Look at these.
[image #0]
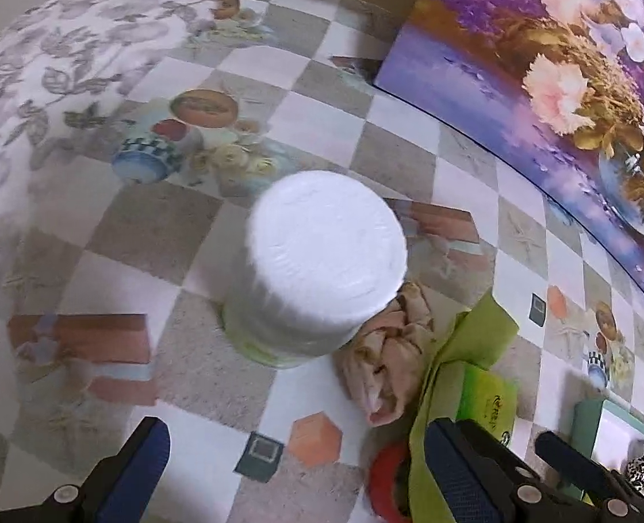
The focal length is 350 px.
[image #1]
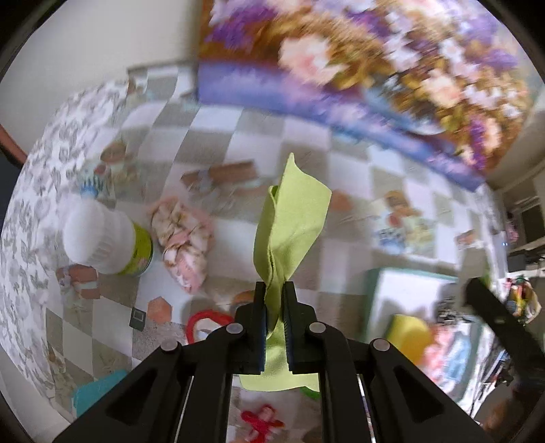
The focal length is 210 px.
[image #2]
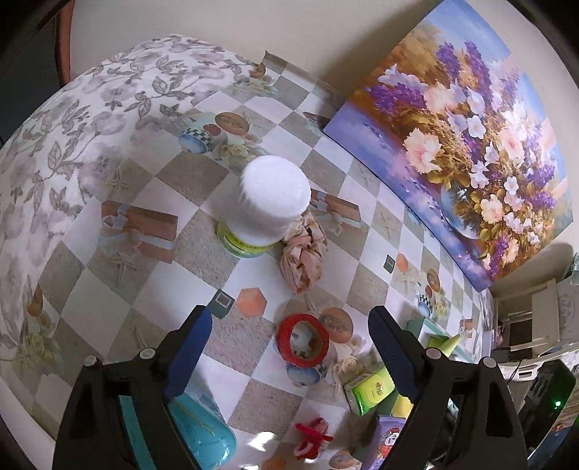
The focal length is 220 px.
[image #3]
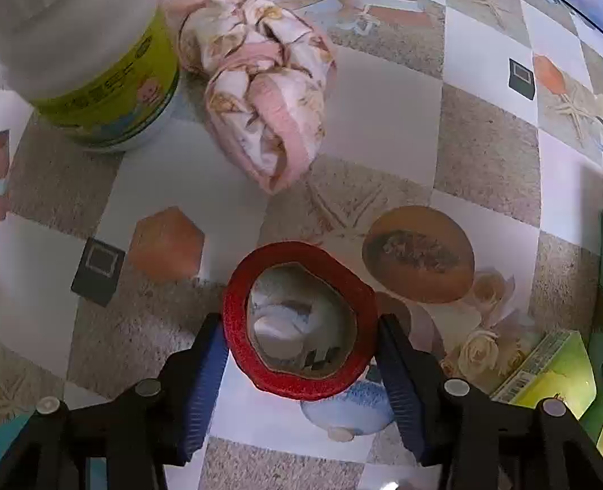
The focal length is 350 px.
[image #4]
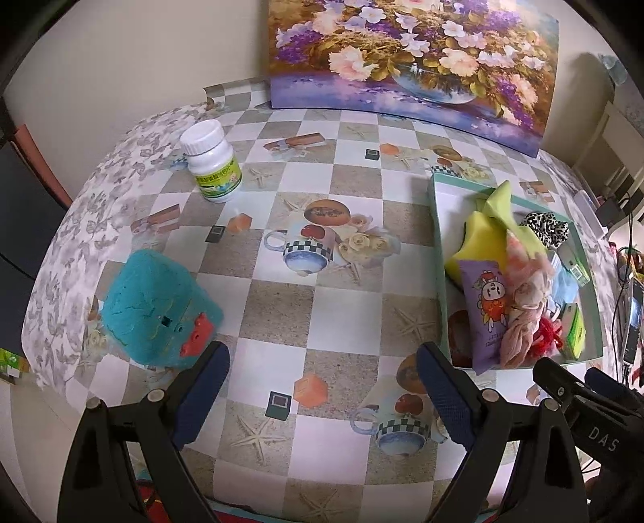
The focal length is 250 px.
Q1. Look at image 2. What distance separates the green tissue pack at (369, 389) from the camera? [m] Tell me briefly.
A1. About 0.207m.

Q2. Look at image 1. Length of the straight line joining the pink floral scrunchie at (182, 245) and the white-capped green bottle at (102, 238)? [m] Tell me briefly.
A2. Estimated: 0.085m.

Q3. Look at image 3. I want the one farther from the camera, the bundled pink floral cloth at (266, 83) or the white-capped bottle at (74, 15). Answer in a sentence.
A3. The bundled pink floral cloth lies farther out.

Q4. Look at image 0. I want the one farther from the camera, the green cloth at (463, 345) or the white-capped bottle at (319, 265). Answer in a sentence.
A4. The green cloth, it's more distant.

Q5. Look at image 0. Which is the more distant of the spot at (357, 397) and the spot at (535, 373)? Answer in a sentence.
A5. The spot at (535, 373) is further.

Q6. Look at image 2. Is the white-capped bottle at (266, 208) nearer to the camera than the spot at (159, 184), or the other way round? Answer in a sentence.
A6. The white-capped bottle at (266, 208) is the nearer one.

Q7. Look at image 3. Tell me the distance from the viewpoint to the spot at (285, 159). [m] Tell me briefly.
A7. About 0.116m from the camera.

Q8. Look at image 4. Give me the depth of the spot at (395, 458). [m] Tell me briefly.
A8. 0.165m or so.

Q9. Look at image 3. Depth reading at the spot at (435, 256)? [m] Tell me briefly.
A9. 0.137m, roughly.

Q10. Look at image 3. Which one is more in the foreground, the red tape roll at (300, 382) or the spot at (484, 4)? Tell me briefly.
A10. The red tape roll at (300, 382), I think.

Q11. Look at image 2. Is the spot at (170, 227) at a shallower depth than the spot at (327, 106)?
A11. Yep.

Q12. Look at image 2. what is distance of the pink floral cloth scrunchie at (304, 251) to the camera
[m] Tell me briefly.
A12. Approximately 0.225m.

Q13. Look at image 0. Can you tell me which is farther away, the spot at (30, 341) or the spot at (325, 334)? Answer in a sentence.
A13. That's the spot at (30, 341).

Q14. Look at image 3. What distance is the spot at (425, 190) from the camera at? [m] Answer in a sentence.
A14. The spot at (425, 190) sits about 0.140m away.

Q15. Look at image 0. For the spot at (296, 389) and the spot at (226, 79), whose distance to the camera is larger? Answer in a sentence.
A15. It would be the spot at (226, 79).

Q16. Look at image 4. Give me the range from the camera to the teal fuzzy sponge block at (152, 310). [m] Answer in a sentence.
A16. That's 0.142m.

